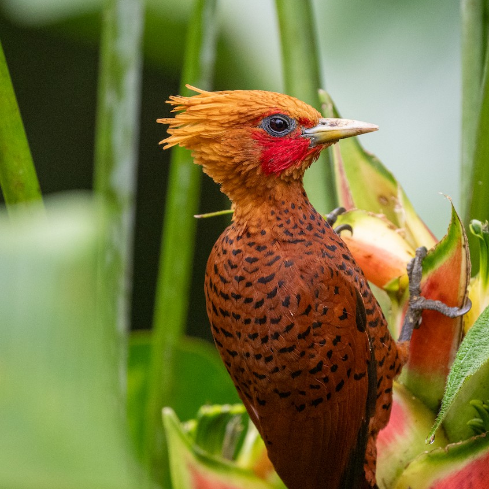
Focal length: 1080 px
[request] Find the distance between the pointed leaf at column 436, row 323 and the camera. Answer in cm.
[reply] 37.7 cm or so.
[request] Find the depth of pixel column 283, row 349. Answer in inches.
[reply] Approximately 14.2 in.
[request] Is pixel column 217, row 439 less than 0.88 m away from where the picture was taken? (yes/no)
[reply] yes
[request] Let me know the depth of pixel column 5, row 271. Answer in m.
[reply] Roughly 0.212 m from the viewpoint.
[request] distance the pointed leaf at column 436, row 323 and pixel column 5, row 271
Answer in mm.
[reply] roughly 193 mm
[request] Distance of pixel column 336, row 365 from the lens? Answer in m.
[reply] It's 0.363 m away.
